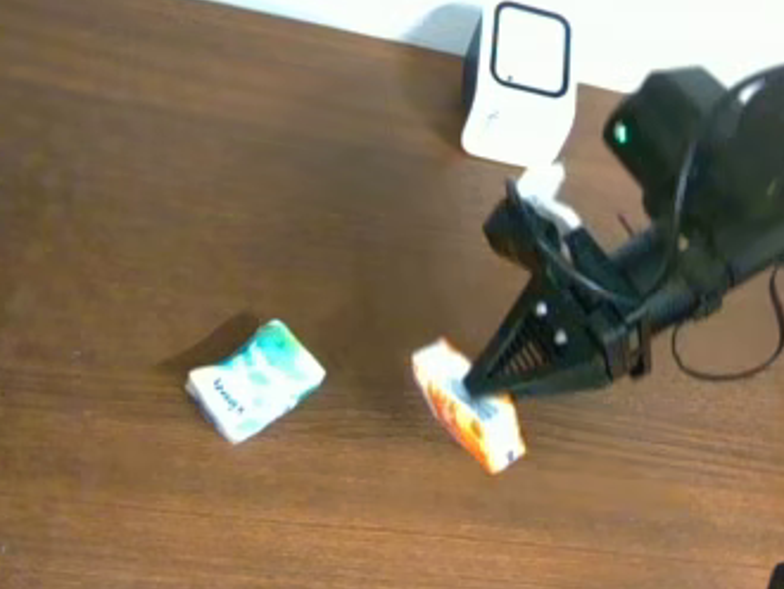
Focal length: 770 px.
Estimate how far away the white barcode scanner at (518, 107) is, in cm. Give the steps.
True size ≈ 13.6 cm
Opposite edges: (517, 165), (522, 6)
Apparent size = √((522 − 517)² + (165 − 6)²) = 159 px
Distance from the camera = focal length × true size / apparent size = 770 × 13.6 / 159 = 65.9 cm
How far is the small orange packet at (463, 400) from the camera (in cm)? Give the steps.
True size ≈ 9.0 cm
Opposite edges: (416, 353), (518, 455)
Apparent size = √((518 − 416)² + (455 − 353)²) = 144 px
Distance from the camera = focal length × true size / apparent size = 770 × 9.0 / 144 = 48.1 cm
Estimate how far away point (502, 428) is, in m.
0.47
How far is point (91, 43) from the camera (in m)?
0.64
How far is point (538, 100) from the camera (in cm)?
64.8
